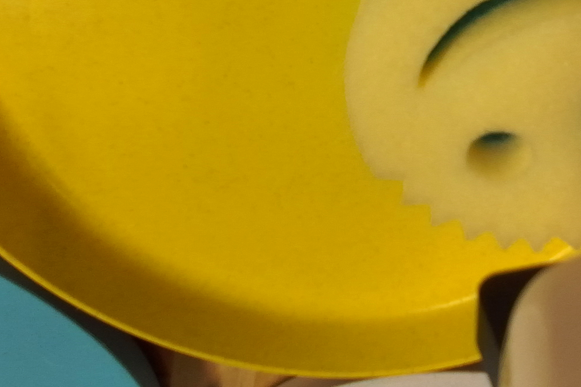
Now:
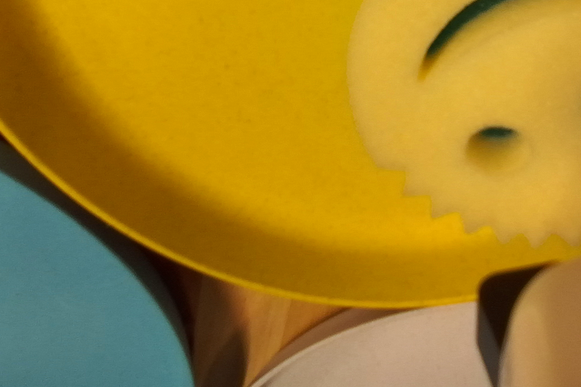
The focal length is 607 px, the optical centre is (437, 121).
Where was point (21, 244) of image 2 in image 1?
[5, 313]
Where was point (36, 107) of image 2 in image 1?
[8, 206]
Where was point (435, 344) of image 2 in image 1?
out of view
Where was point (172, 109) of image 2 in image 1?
[137, 200]
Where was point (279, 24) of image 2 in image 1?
[233, 128]
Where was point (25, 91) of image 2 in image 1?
out of view
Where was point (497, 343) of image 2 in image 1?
on the gripper
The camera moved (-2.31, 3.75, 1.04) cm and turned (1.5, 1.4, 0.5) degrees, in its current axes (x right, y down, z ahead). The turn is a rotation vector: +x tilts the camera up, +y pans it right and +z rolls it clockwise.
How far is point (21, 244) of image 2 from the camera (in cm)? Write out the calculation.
In image 1: (5, 313)
Lens distortion: small
With the camera's turn undone = (5, 313) rotated by (-1.5, -1.4, -0.5) degrees = (-20, 338)
Disparity in y = 338 - 244 = 94 px
Pixels from centre = 338 - 121 = 217 px
Depth = (focal length * move down - pixels from centre * move ahead) / disparity = (607 * 3.75 - 217 * 1.04) / 94 = (2276.25 - 225.68) / 94 = 2050.57 / 94 = 21.8 cm
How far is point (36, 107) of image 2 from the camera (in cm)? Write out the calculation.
In image 1: (8, 206)
Lens distortion: small
With the camera's turn undone = (8, 206) rotated by (-1.5, -1.4, -0.5) degrees = (-16, 228)
Disparity in y = 228 - 107 = 121 px
Pixels from centre = 228 - 121 = 107 px
Depth = (focal length * move down - pixels from centre * move ahead) / disparity = (607 * 3.75 - 107 * 1.04) / 121 = (2276.25 - 111.28) / 121 = 2164.97 / 121 = 17.9 cm
